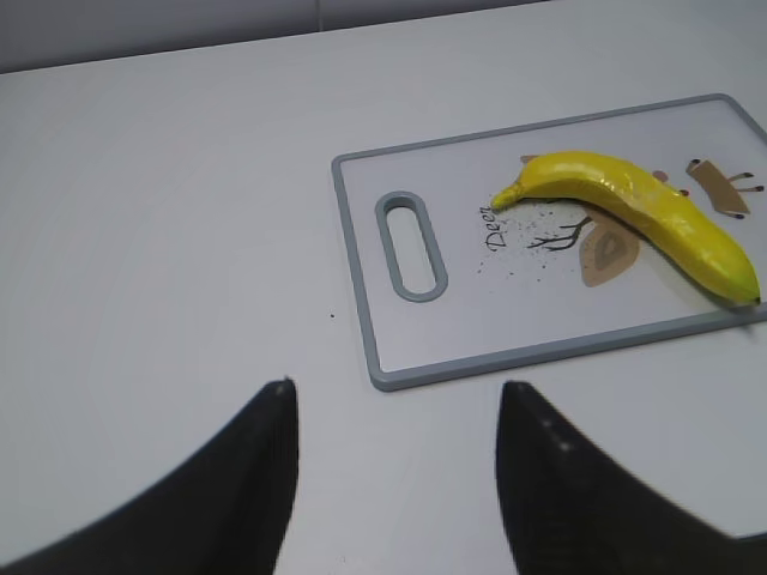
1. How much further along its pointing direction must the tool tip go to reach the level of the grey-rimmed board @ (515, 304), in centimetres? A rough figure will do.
Approx. 27 cm
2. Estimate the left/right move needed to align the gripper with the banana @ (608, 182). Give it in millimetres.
Right 158 mm
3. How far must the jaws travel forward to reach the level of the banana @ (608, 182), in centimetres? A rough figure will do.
Approx. 33 cm
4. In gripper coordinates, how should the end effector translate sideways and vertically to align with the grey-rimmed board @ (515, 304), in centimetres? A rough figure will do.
Right 8 cm; down 9 cm
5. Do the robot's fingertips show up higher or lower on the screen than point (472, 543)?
Higher
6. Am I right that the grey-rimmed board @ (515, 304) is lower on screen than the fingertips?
No
